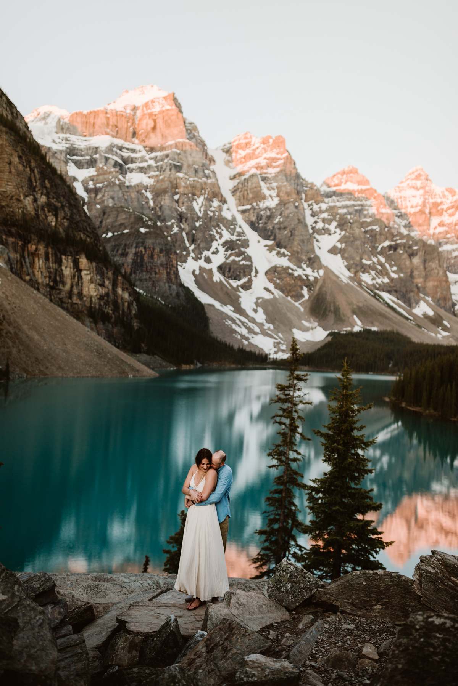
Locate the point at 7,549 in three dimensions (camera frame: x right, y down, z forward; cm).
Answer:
(-882, 823, 1783)

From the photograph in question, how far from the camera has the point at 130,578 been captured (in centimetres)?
1177

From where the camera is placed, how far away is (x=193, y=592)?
299 inches

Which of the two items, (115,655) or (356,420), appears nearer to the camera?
(115,655)

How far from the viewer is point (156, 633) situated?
595cm

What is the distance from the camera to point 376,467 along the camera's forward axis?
3831 centimetres

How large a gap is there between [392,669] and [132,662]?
326cm

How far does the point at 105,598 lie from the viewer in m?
9.83

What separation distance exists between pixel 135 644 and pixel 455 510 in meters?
28.9

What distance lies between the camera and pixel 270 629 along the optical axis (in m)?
6.70

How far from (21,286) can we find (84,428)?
49209 millimetres

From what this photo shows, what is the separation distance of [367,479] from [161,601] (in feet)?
97.5

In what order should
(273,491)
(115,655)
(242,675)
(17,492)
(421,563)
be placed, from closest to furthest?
(242,675) < (115,655) < (421,563) < (273,491) < (17,492)

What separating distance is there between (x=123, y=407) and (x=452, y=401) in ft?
165

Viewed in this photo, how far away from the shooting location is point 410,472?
38.0 m

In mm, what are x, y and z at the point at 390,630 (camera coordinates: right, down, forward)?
(2337, 4169, 6488)

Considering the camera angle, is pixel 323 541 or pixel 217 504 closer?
pixel 217 504

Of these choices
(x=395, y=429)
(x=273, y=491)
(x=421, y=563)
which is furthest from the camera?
(x=395, y=429)

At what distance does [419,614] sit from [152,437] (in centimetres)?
3726

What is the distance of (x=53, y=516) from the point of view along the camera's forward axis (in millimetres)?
21641

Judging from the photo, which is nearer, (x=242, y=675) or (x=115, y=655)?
(x=242, y=675)

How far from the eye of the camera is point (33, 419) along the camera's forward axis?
40.7 meters

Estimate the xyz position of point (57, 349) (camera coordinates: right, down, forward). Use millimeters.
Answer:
(-29551, 1148, 77125)
